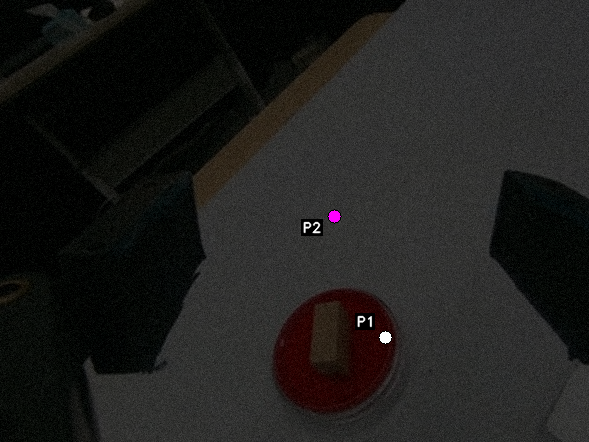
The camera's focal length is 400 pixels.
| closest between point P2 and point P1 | Point P1 |
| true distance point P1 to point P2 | 126 millimeters |
